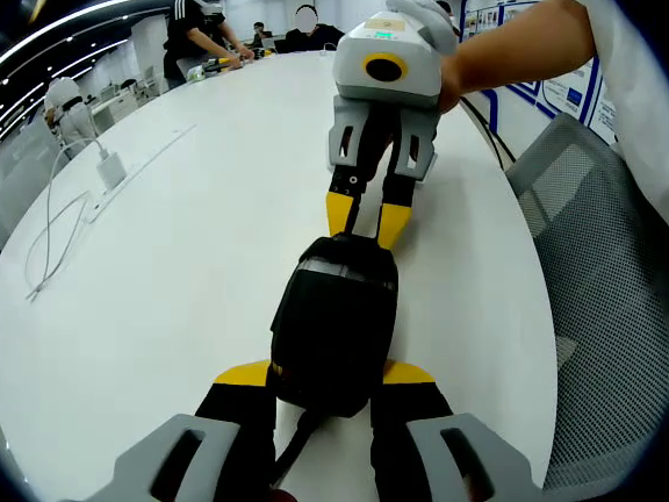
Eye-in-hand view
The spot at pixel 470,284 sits 7.3 inches from the camera.
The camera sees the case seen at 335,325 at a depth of 3.3 inches.
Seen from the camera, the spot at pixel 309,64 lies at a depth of 32.5 inches.
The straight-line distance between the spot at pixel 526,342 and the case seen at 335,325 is 7.2 inches.
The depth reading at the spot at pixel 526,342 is 5.9 inches.
